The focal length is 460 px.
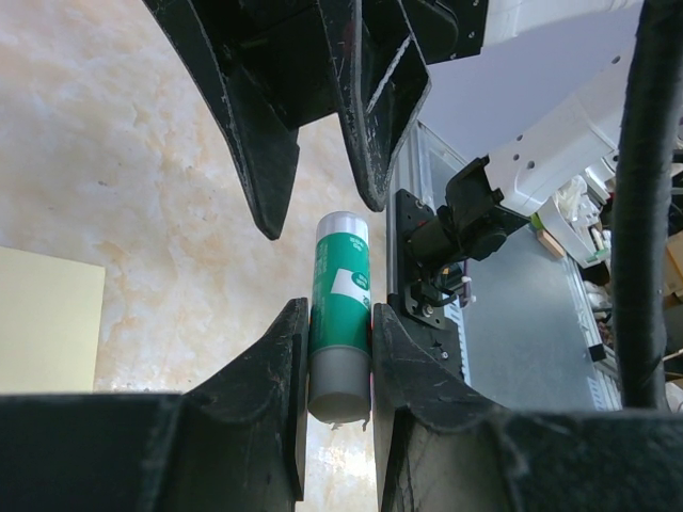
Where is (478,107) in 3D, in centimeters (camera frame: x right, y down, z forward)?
(23.1, -25.1, 77.5)

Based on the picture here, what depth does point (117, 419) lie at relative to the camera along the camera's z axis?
1.29 inches

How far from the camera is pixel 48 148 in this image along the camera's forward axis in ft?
1.07

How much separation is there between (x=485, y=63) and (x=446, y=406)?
754 mm

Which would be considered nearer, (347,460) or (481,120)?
(347,460)

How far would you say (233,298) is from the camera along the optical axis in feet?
1.24

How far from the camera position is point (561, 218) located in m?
0.94

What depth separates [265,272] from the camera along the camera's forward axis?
1.360ft

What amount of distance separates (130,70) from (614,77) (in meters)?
0.43

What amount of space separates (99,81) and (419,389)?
41.3 centimetres

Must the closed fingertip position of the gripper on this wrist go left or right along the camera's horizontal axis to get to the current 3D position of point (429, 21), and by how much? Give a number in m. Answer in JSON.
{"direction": "right", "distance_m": 0.050}

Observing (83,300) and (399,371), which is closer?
(399,371)

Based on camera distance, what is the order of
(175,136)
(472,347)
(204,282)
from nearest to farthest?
(204,282) → (175,136) → (472,347)

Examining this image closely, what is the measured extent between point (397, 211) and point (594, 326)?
58.4cm

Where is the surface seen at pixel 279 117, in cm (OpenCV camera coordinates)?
(-2.9, -6.5, 21.8)

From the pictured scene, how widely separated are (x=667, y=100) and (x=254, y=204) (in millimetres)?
142

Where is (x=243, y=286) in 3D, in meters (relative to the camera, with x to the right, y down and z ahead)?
(-0.083, 0.026, 0.391)

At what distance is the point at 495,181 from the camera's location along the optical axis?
47.4 cm

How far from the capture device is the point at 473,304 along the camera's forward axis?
0.64 metres

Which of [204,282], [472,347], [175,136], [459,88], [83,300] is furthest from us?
[459,88]

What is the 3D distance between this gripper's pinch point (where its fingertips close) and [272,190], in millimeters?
70

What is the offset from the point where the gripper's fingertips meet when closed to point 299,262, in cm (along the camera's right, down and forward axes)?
(-4.0, -1.3, 29.9)

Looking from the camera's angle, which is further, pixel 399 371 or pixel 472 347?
pixel 472 347

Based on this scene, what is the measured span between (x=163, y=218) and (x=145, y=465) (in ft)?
1.18

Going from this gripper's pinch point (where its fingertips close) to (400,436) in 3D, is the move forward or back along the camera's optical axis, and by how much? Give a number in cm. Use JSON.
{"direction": "back", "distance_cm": 7.5}

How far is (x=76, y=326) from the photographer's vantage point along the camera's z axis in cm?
28.6

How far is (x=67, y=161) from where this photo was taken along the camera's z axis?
13.11 inches
